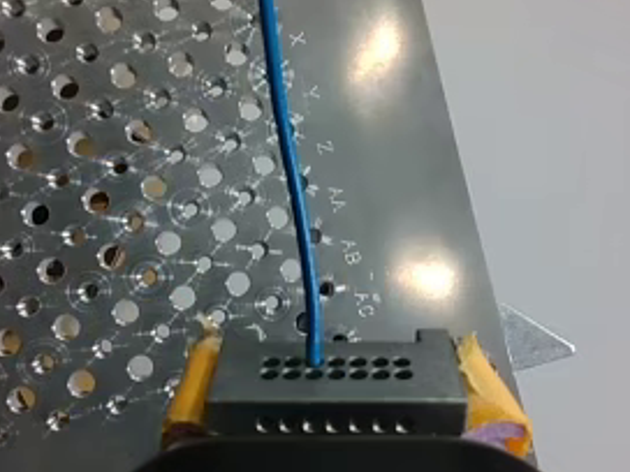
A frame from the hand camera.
<question>What is the depth value of the point at (216,260)? Use cm. No need to be exact. Tell me briefly.</question>
<answer>It's 25cm away.</answer>
<question>What distance is the black connector at pixel (339,389) from the camera at? Use cm. No need to be exact. Tell me briefly.</question>
<answer>It's about 11cm away.</answer>
<question>Determine whether the point at (374,133) is positioned at a distance of less than 61cm from the camera.</question>
<answer>yep</answer>
